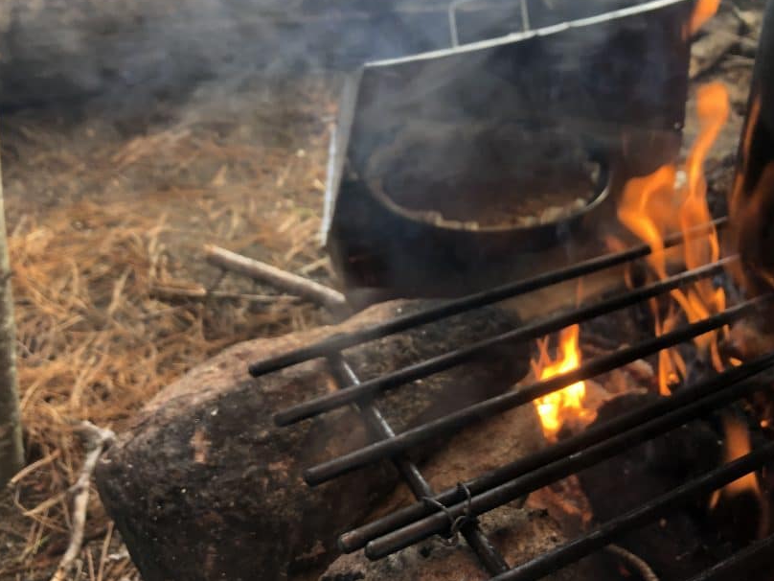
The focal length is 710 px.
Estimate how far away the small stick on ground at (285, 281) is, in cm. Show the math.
Edges: (204, 250), (348, 306)
Actual size ~ 16.9 cm
Size in the image = sqrt((348 - 204)**2 + (306 - 250)**2) = 155 px
Depth = focal length * actual size / size in the image = 710 * 16.9 / 155 = 77.4 cm
